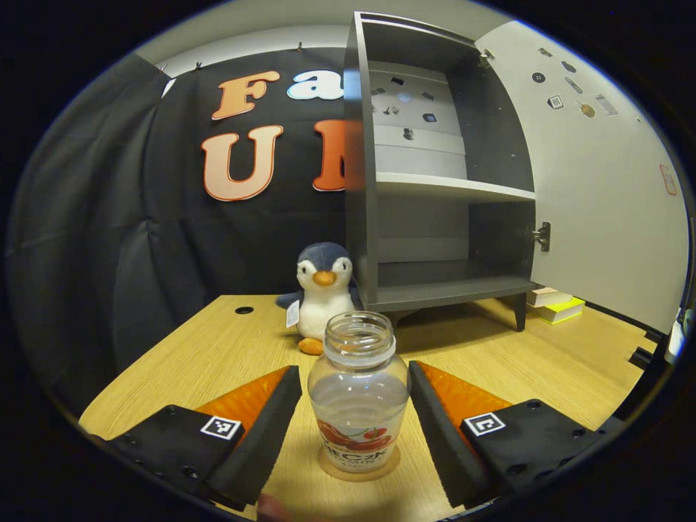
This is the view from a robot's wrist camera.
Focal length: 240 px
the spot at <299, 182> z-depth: 724 mm
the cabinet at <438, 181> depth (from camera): 313 mm
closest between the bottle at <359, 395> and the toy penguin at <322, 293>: the bottle
